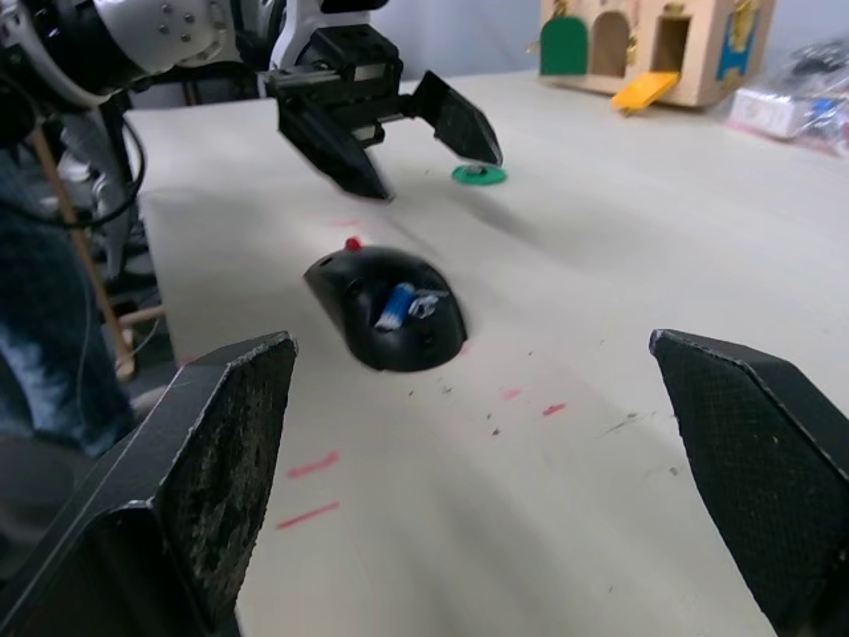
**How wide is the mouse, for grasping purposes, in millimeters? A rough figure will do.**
Approximately 58 millimetres.

